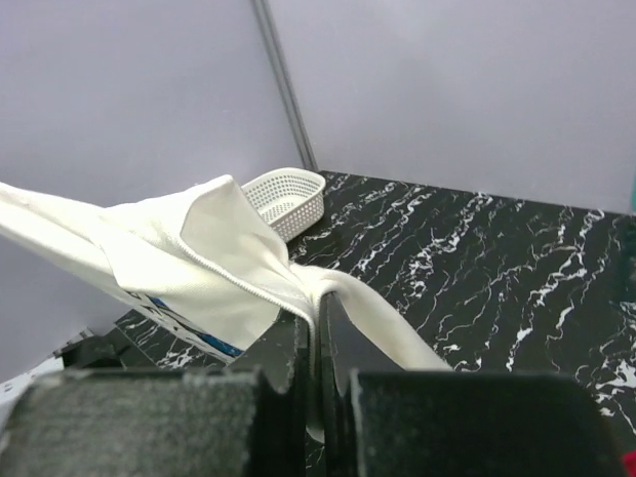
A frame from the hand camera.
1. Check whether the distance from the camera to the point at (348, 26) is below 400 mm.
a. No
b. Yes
a
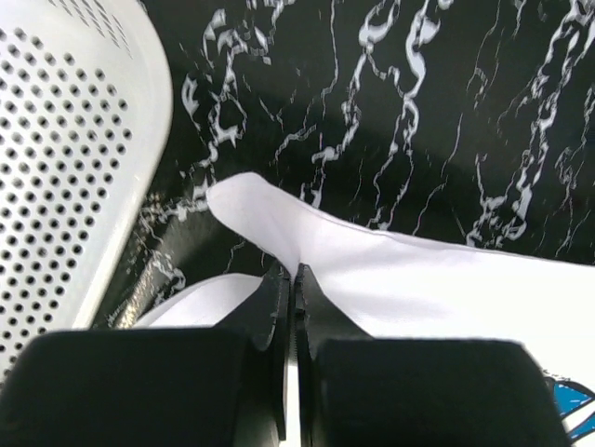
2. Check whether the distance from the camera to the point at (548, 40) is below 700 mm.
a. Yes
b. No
a
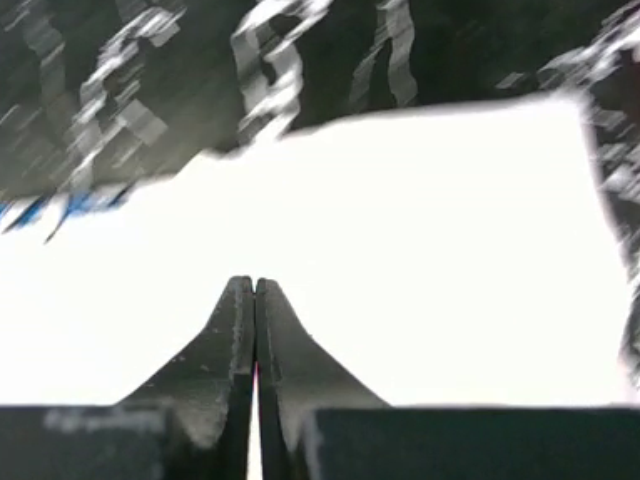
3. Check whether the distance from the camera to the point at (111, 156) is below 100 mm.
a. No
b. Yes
a
